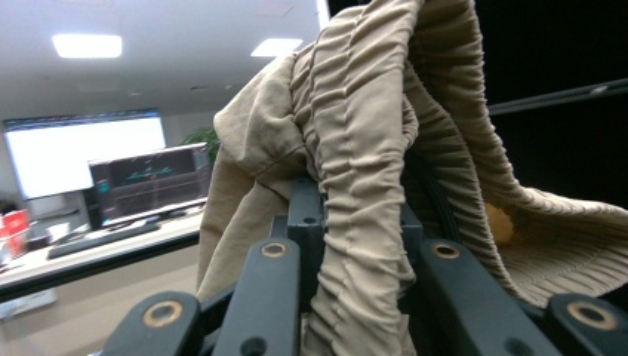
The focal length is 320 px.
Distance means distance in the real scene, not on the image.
how far is it point (285, 101) to point (70, 333)
Tell me briefly.
Answer: The distance is about 1.70 metres.
What's the range from the camera to point (25, 248)? Tell me briefly.
Answer: I'd estimate 1.59 metres.
Length of the straight line joining point (144, 178) and point (28, 310)? Tell me briefly.
Answer: Roughly 0.72 metres in a straight line.
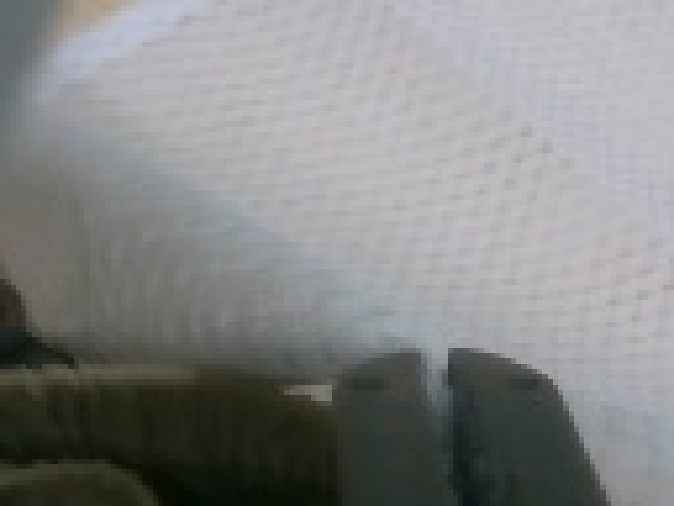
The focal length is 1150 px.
how far is it point (450, 81) to point (65, 76)
Tell me briefly.
Answer: The distance is about 0.10 metres.
What's the range from the camera to point (113, 55)? Tell me briefly.
Answer: I'd estimate 0.30 metres.
Length of the straight line joining point (113, 55) and point (650, 23)? Tell me briefly.
Answer: Roughly 0.15 metres in a straight line.
